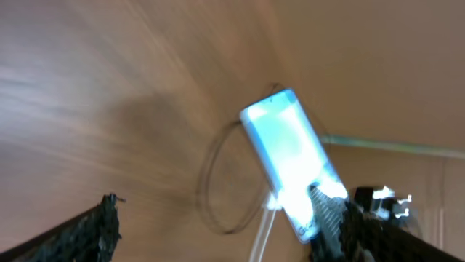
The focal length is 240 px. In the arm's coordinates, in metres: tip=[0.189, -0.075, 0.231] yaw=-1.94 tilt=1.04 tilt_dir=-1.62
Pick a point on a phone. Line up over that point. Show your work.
Phone: pixel (281, 133)
Going straight down, the gripper lands at: (12, 140)
Gap right in the image ≈ 0.169 m
Gap up in the image ≈ 0.002 m
Image right, in the arm's axes = (cos(yaw), sin(yaw)) = (cos(-1.94), sin(-1.94)) = (-0.361, -0.933)
Image up, in the arm's axes = (-sin(yaw), cos(yaw)) = (0.933, -0.361)
Move = gap right · image right + gap up · image up = 0.169 · (-0.361, -0.933) + 0.002 · (0.933, -0.361) = (-0.059, -0.158) m
Goal = tip + move = (0.189, -0.075) + (-0.059, -0.158) = (0.130, -0.233) m
Length of the move = √((-0.059)² + (-0.158)²) = 0.169 m
Lined up already (within 0.02 m)? 0.169 ≥ 0.02, so no
